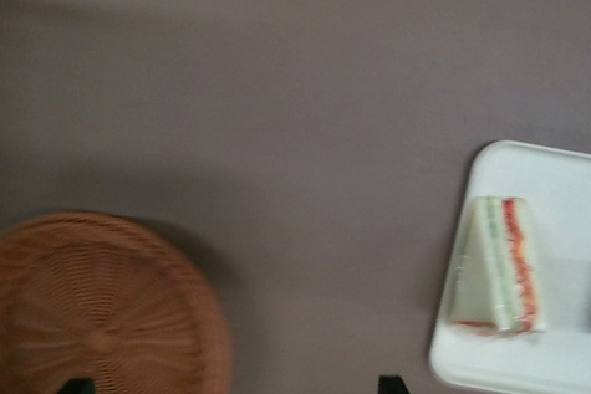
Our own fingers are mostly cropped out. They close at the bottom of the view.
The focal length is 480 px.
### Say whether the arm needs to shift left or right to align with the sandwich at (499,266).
right

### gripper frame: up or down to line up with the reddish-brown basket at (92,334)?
down

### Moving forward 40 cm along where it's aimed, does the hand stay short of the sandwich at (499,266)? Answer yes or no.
no

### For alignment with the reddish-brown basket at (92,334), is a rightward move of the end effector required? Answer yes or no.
no

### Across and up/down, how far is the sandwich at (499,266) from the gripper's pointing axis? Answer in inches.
right 7.9 in; down 1.3 in

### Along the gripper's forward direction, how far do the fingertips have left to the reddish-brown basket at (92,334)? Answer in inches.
13.9 in

